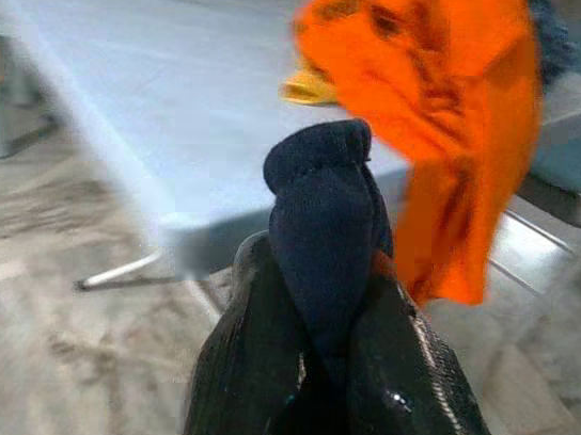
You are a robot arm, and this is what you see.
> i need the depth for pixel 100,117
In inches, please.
12.3 in
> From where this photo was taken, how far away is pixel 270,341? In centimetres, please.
6.0 cm
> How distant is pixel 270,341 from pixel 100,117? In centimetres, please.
30.0 cm
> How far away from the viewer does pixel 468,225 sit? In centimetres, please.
40.5 cm
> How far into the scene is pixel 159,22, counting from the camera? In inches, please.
19.8 in
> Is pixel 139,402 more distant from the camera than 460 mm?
Yes
